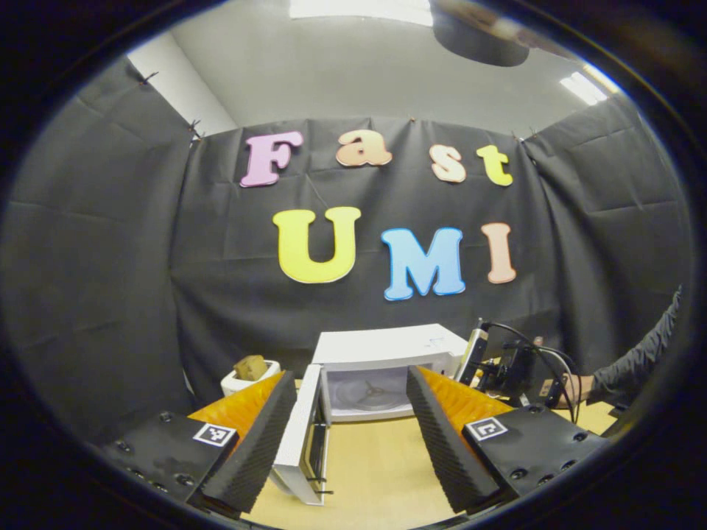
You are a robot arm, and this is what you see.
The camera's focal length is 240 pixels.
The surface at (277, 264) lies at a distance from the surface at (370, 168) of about 0.619 metres.
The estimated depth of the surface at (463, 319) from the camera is 0.930 metres.
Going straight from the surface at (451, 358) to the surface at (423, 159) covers 0.976 metres.
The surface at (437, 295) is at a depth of 0.931 metres.
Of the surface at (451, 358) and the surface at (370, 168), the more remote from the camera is the surface at (370, 168).
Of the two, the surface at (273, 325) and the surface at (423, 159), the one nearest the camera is the surface at (273, 325).
